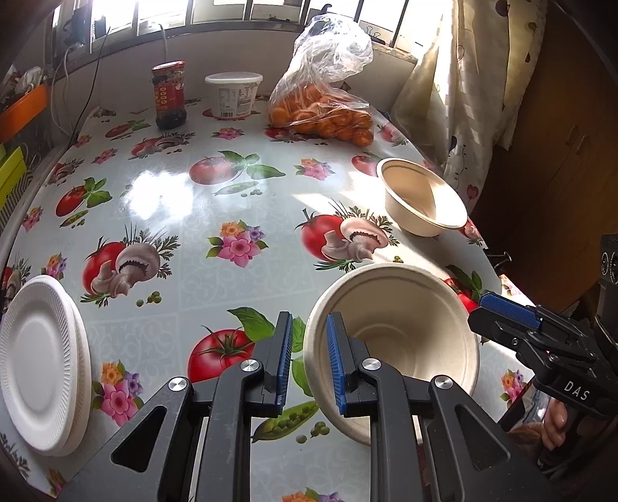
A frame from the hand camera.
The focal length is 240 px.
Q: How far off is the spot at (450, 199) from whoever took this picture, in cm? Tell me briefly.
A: The spot at (450, 199) sits 28.1 cm from the camera.
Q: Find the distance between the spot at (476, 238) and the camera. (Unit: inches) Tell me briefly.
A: Along the camera's viewing axis, the spot at (476, 238) is 12.4 in out.
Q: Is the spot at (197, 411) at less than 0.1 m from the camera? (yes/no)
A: yes
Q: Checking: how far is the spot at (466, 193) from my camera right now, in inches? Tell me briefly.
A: The spot at (466, 193) is at a depth of 20.9 in.
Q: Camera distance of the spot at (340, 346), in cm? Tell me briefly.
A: The range from the camera to the spot at (340, 346) is 9.1 cm.
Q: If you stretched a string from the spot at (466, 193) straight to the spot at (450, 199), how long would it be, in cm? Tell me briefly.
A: The spot at (450, 199) lies at a distance from the spot at (466, 193) of about 35.8 cm.
